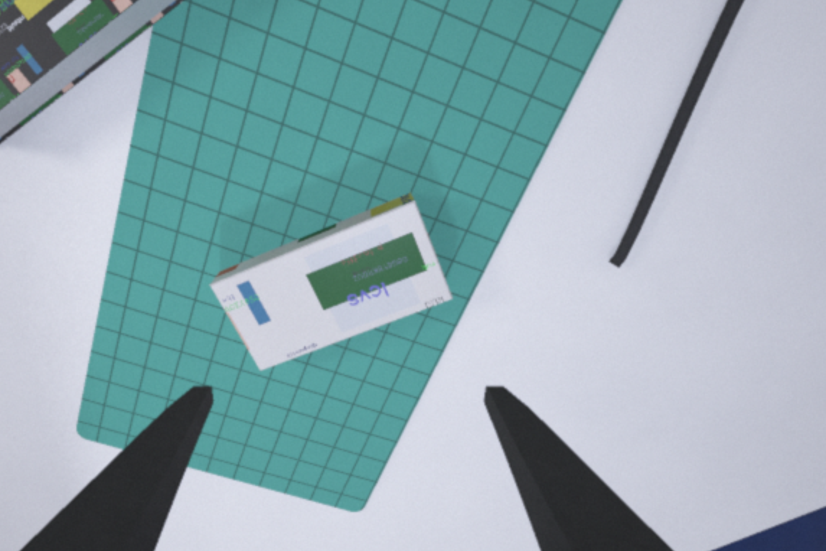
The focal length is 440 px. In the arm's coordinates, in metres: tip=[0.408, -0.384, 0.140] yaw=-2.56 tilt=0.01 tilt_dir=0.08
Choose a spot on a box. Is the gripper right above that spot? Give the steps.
Box: pixel (333, 283)
Spot straight below the gripper: (351, 307)
Error right in the picture ≈ -0.009 m
Error up in the picture ≈ 0.014 m
Picture right, in the arm's axes = (cos(yaw), sin(yaw)) = (cos(-2.56), sin(-2.56)) = (-0.836, -0.549)
Picture up, in the arm's axes = (-sin(yaw), cos(yaw)) = (0.549, -0.836)
Move = error right × picture right + error up × picture up = -0.009 × (-0.836, -0.549) + 0.014 × (0.549, -0.836) = (0.015, -0.007) m
New position = tip + move = (0.408, -0.384) + (0.015, -0.007) = (0.423, -0.391) m
Distance to move = √(0.015² + (-0.007)²) = 0.017 m
Lined up (within 0.02 m)? 0.017 < 0.02, so yes
